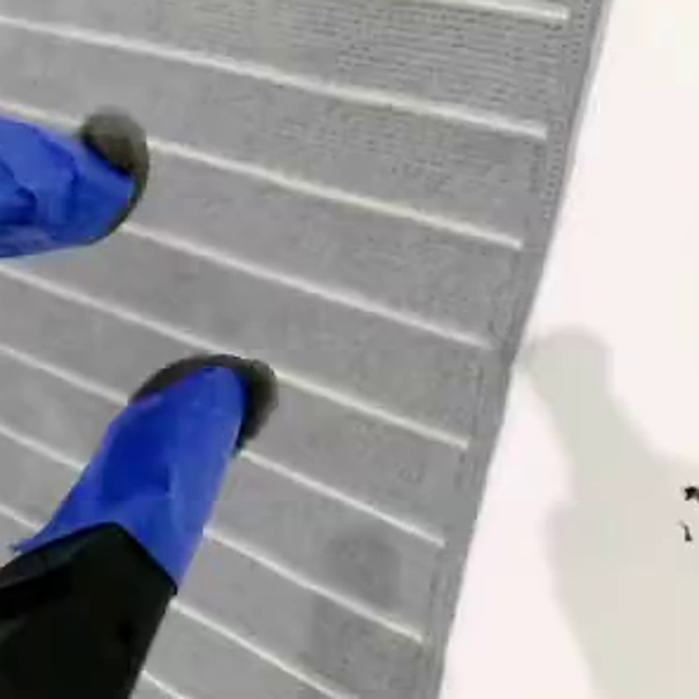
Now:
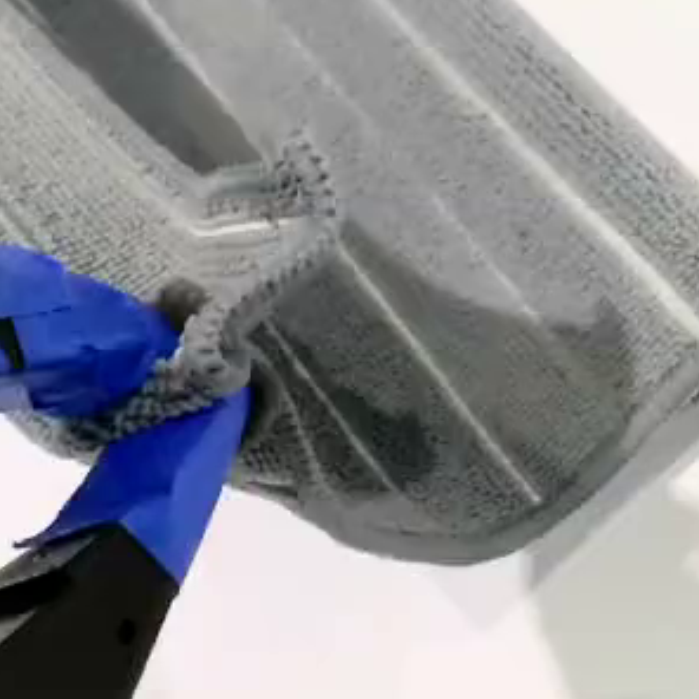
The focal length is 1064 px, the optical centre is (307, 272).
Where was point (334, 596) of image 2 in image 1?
out of view
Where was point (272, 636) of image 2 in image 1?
out of view
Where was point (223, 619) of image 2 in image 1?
out of view
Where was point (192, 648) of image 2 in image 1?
out of view
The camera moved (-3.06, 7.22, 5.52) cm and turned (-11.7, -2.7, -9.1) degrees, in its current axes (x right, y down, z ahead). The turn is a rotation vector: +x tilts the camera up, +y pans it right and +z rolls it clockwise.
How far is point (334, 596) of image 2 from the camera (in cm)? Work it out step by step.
Same point in image 1: out of view, so can't triangulate
Depth by eye ≈ 26.4 cm
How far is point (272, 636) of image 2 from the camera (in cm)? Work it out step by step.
Same point in image 1: out of view, so can't triangulate
Depth by eye ≈ 27.1 cm
